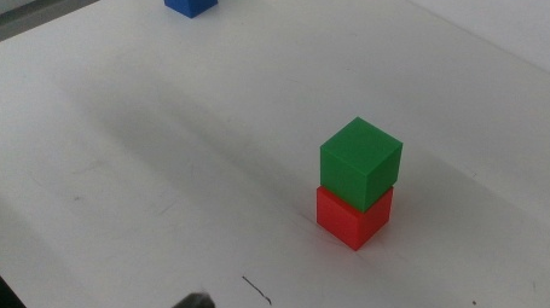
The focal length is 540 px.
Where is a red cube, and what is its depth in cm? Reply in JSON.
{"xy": [351, 225], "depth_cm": 47.5}
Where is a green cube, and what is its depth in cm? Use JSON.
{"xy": [362, 150], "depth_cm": 43.3}
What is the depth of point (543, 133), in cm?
62.1
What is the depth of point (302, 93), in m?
0.640
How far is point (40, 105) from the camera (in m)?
0.602
